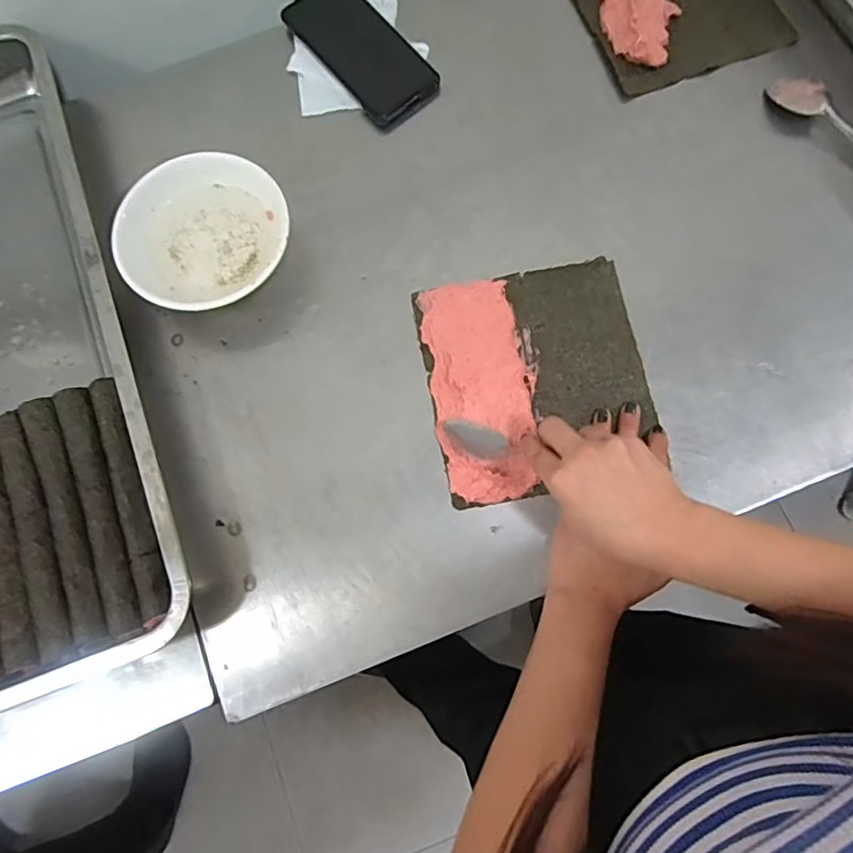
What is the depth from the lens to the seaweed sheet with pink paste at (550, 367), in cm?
47.2
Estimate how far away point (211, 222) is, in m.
0.47
